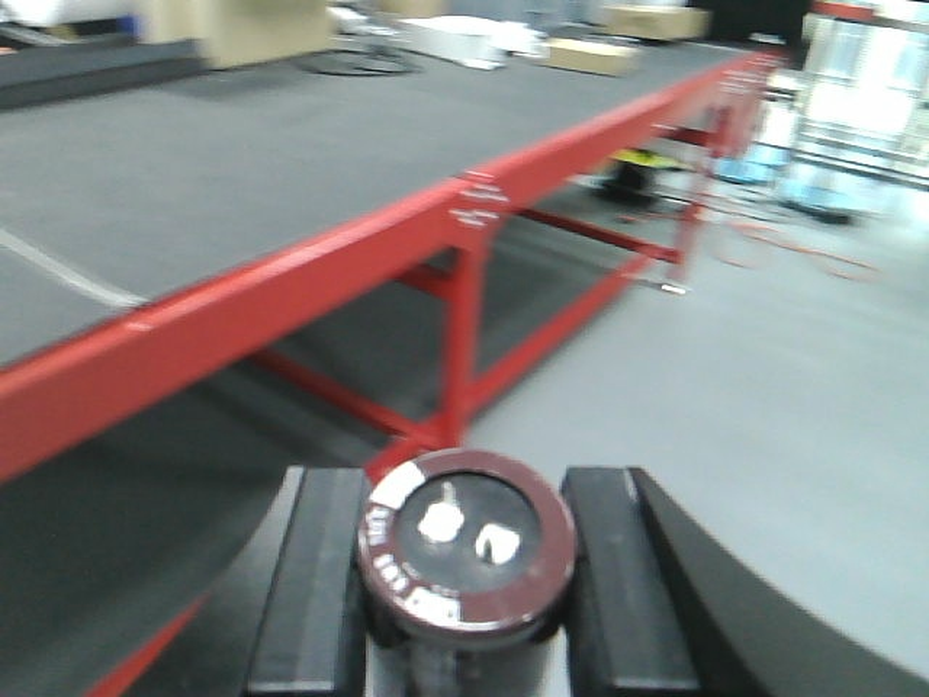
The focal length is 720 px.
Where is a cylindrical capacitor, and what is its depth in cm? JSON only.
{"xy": [466, 536], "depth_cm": 10.1}
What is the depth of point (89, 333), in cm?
65.9
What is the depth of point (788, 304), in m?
2.431
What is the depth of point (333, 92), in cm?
109.3
